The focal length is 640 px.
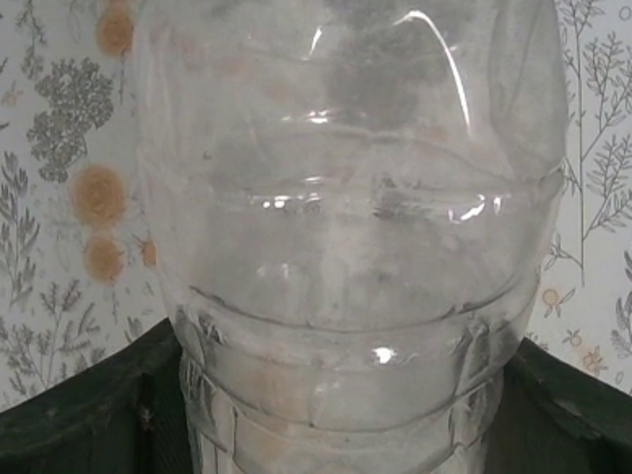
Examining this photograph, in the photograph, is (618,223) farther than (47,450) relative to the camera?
Yes

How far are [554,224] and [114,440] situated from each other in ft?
1.023

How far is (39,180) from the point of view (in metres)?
0.435

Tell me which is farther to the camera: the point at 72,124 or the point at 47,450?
the point at 72,124

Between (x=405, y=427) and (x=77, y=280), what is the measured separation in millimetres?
373

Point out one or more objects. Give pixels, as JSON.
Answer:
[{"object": "plain bottle", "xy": [348, 250]}]

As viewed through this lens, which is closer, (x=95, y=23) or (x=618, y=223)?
(x=618, y=223)

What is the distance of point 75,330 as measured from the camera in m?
0.440

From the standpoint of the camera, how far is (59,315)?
442 millimetres

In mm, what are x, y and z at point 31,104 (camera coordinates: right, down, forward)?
(-191, -89, 431)

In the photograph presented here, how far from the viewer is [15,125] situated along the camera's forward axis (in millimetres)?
436

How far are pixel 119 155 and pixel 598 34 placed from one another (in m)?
0.296

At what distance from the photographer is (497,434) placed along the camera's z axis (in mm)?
113

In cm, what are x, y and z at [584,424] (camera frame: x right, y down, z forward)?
(3.4, 2.4, 7.9)

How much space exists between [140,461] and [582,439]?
0.196ft

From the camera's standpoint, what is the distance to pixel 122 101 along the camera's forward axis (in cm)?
41.2

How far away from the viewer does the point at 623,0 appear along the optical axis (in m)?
0.327

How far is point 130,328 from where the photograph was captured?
42.8cm
